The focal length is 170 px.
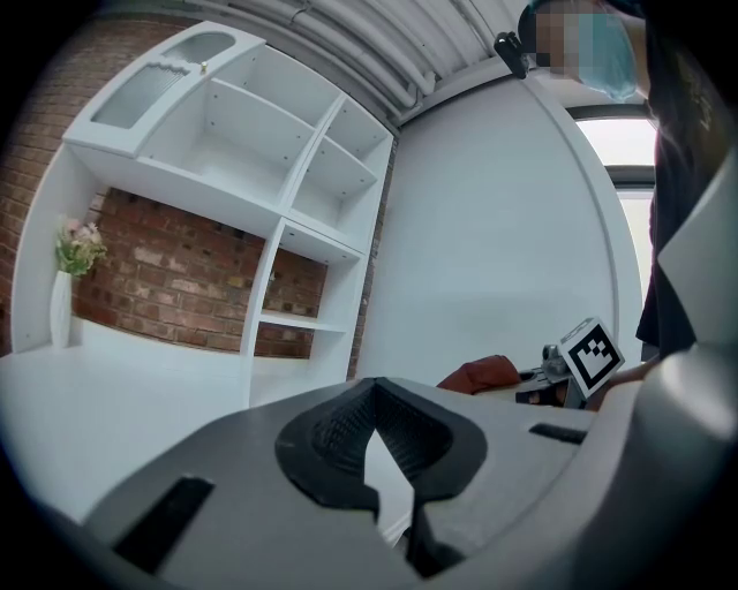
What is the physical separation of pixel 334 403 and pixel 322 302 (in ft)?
2.147

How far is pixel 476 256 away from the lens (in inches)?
24.81

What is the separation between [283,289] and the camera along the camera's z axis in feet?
2.259

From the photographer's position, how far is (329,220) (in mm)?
750

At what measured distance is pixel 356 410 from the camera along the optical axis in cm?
8.2

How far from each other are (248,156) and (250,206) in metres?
0.386

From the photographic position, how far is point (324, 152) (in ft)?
1.676

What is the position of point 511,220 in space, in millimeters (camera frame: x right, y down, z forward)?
(547, -286, 546)

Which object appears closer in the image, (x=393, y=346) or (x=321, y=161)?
(x=321, y=161)

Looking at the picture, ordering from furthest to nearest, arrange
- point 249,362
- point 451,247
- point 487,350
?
1. point 451,247
2. point 487,350
3. point 249,362

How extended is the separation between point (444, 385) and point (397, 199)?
110.5 cm

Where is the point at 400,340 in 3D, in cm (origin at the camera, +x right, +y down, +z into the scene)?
(13.9, 22.3, 80.3)

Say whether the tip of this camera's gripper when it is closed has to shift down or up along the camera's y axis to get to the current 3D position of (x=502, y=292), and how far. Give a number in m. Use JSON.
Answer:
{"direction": "up", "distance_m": 0.059}

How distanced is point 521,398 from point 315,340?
66.4 centimetres

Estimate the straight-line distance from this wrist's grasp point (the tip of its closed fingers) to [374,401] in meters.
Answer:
0.019

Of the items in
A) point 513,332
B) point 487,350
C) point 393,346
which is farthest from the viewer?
point 393,346

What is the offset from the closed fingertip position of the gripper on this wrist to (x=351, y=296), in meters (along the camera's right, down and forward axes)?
(-0.074, -0.043, 0.453)

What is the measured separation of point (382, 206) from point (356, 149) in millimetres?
402

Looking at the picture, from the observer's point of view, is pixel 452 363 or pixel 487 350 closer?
pixel 487 350

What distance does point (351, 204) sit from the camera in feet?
2.367

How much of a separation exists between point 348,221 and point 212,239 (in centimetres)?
53.5

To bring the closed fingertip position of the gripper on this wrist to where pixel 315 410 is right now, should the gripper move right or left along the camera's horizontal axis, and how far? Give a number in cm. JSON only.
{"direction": "left", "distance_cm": 3.2}

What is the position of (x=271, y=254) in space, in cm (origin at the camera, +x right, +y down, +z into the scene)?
(-24.1, -9.6, 38.3)

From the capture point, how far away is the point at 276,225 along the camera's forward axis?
0.419 metres

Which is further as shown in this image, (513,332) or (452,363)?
(452,363)

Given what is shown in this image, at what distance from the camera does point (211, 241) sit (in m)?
0.490

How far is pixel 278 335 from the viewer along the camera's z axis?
66.4cm
